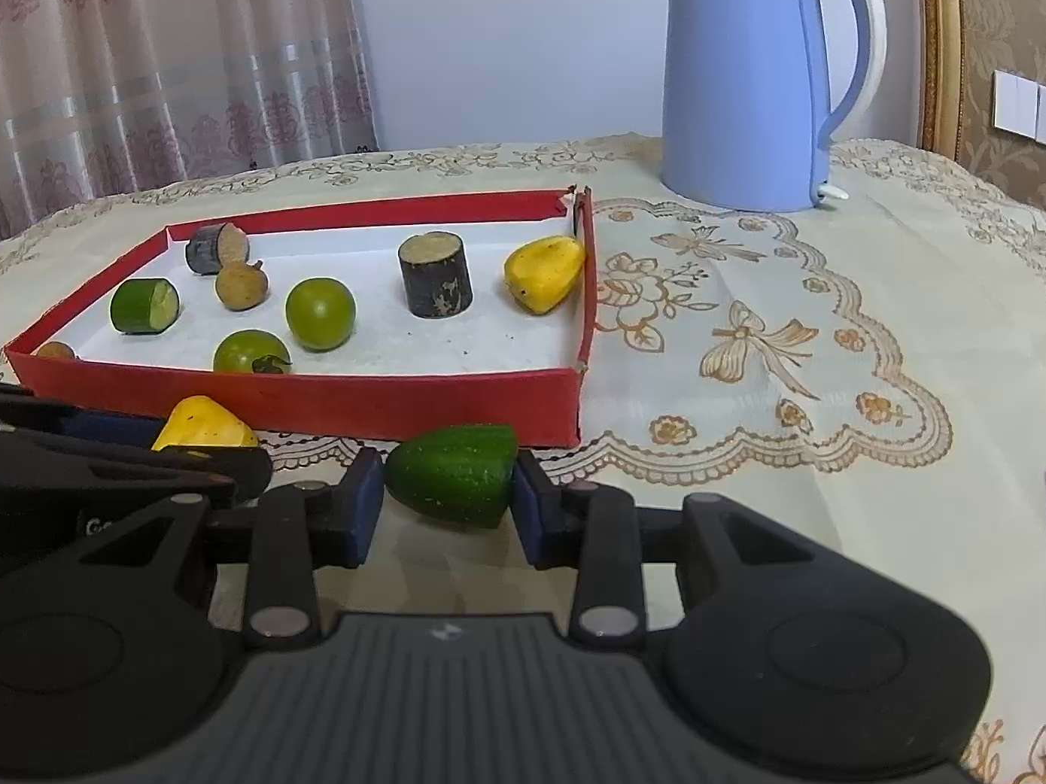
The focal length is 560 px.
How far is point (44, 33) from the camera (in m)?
0.719
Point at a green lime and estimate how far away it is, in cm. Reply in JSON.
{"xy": [250, 351], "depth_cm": 23.1}
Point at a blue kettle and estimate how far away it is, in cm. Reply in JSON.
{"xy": [747, 120], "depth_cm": 36.5}
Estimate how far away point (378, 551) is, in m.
0.171
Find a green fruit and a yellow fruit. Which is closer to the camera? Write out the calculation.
Green fruit: at (451, 473), depth ≈ 13.9 cm
Yellow fruit: at (542, 269), depth ≈ 26.5 cm
Compare the depths: 13.9 < 26.5
Closer to the camera: green fruit
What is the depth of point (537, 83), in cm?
112.5
